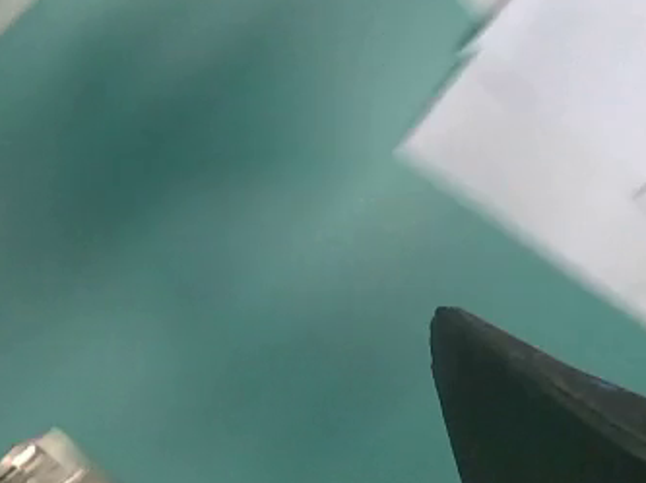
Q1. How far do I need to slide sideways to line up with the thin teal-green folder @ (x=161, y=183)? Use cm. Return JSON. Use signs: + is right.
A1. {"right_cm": -1.6}

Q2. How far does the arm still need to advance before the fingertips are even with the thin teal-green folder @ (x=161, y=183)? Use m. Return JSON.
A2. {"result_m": 0.084}

